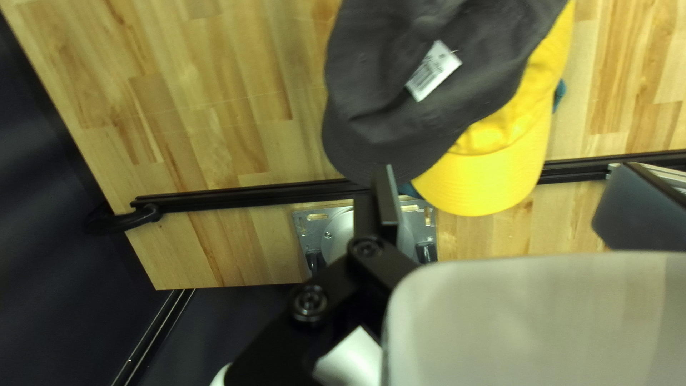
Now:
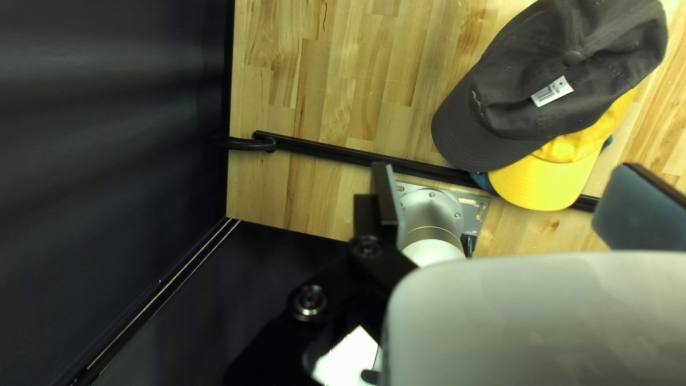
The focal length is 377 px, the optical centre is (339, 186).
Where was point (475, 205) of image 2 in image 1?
[419, 210]
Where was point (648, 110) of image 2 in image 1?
[610, 25]
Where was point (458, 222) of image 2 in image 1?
[406, 234]
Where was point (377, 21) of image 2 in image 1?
[202, 28]
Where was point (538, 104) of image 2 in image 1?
[419, 97]
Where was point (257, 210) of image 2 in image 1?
[183, 276]
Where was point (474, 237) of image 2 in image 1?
[431, 245]
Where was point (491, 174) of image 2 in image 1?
[414, 182]
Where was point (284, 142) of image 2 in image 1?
[168, 203]
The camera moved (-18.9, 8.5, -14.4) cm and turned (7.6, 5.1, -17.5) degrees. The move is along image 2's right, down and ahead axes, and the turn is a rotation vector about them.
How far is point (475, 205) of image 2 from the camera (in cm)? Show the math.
In image 1: (419, 210)
Lens distortion: small
Without the rotation = (419, 210) rotated by (-7.6, -5.1, 17.5) degrees = (368, 278)
Shift in x = 368 - 475 = -107 px
Pixels from centre = 368 - 339 = 29 px
Depth = (focal length · move right - pixels from centre · move ahead) / shift = (377 · (-18.9) - 29 · (-14.4)) / (-107) = (-7125.3 - (-417.6)) / (-107) = -6707.7 / (-107) = 62.7 cm
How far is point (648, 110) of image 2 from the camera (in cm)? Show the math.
In image 1: (610, 25)
Lens distortion: small
Without the rotation = (610, 25) rotated by (-7.6, -5.1, 17.5) degrees = (580, 163)
Shift in x = 580 - 648 = -68 px
Pixels from centre = 580 - 339 = 241 px
Depth = (focal length · move right - pixels from centre · move ahead) / shift = (377 · (-18.9) - 241 · (-14.4)) / (-68) = (-7125.3 - (-3470.4)) / (-68) = -3654.9 / (-68) = 53.7 cm
